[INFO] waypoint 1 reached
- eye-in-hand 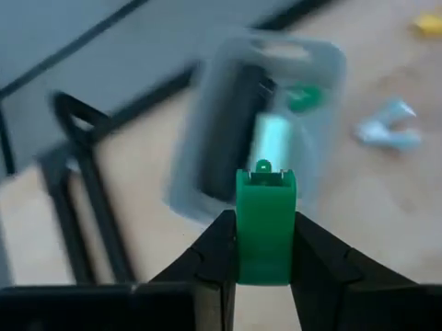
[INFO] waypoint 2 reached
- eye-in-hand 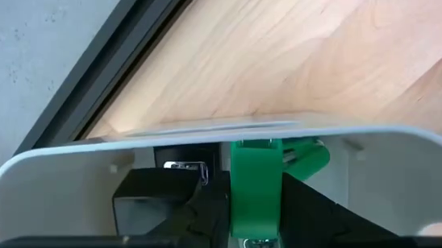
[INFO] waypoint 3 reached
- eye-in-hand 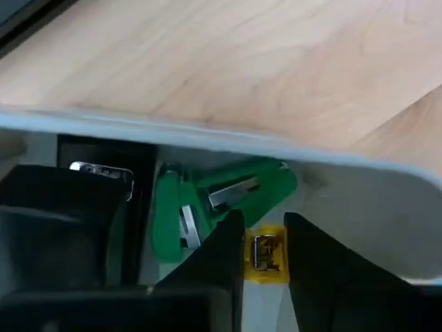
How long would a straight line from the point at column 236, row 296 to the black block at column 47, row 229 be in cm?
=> Roughly 5 cm
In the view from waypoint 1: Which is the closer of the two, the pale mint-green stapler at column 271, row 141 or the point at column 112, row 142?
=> The pale mint-green stapler at column 271, row 141
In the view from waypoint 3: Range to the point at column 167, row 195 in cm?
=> Roughly 12 cm
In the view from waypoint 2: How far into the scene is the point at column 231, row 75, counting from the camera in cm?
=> Roughly 14 cm
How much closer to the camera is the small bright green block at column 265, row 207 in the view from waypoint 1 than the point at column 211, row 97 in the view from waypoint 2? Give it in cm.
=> 6 cm
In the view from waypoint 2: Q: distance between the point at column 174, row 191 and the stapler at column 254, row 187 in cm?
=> Roughly 3 cm
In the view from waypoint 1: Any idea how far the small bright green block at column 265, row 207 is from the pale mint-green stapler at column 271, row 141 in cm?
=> Roughly 21 cm
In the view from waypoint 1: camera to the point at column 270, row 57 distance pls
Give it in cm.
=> Roughly 31 cm
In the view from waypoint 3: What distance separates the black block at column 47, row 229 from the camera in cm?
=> Roughly 7 cm
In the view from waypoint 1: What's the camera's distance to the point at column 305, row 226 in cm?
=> Roughly 9 cm
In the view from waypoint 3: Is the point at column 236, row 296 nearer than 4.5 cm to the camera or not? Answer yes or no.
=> No
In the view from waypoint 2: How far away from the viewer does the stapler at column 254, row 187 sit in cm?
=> Roughly 9 cm
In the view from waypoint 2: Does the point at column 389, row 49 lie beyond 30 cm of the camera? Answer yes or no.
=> No
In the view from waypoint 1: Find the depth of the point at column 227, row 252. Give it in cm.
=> Roughly 7 cm
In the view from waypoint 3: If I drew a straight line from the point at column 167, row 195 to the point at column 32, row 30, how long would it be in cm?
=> Roughly 8 cm
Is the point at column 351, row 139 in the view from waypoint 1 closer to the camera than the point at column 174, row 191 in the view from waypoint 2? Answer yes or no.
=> No
